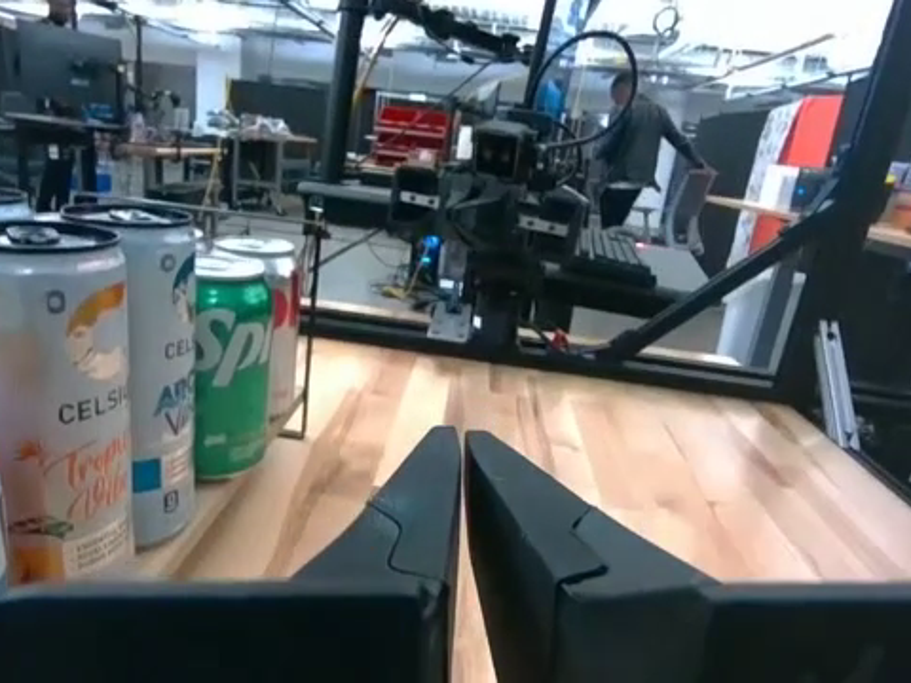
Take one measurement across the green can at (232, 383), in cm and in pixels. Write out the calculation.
Actual size ≈ 12.8 cm
Edge pixels: (232, 257), (232, 475)
Apparent size = 475 − 257 = 218 px
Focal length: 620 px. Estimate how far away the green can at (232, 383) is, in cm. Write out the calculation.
Distance from the camera = focal length × actual size / apparent size = 620 × 12.8 / 218 = 36.4 cm
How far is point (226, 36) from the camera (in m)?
4.514
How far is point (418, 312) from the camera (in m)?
0.834
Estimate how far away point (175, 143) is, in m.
4.444
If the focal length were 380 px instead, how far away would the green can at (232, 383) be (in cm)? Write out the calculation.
Distance from the camera = focal length × actual size / apparent size = 380 × 12.8 / 218 = 22.3 cm
